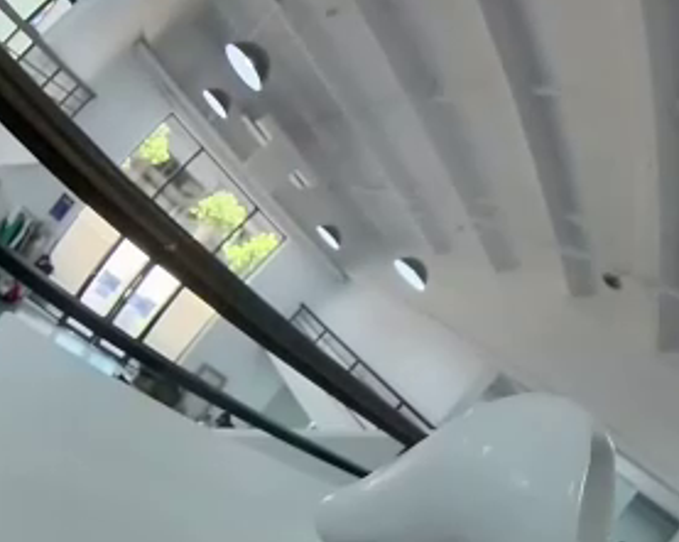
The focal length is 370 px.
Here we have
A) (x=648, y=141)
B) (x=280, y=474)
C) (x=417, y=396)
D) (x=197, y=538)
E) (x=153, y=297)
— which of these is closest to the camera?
(x=197, y=538)

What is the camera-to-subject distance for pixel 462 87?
4.37 meters

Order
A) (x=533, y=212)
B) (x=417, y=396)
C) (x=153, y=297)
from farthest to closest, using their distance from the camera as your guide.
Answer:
(x=153, y=297), (x=417, y=396), (x=533, y=212)

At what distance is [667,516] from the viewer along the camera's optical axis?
123.84 inches

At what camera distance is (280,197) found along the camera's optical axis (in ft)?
26.31

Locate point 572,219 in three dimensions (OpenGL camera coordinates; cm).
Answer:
(276.7, 82.6, -418.7)

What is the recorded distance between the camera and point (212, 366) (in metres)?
7.43

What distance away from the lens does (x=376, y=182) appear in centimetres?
720.6

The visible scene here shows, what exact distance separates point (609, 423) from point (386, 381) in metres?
3.75

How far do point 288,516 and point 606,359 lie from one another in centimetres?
485.4

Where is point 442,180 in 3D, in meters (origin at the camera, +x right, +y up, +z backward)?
(1.452, 1.410, -5.715)

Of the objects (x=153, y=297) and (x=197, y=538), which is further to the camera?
(x=153, y=297)

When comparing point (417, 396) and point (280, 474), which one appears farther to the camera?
point (417, 396)

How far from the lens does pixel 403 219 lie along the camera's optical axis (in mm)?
7384

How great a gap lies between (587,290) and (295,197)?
5.71 metres

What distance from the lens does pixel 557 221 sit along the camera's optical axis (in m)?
4.26

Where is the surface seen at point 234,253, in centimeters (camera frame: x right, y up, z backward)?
(-212.0, 38.6, -823.1)

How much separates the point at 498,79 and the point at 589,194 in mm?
1583

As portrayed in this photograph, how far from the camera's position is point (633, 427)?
3080 mm

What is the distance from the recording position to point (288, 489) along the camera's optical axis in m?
0.78

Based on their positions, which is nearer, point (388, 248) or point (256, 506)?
point (256, 506)

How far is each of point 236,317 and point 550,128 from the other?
4.03 meters

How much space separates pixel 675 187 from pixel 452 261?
4.87 metres
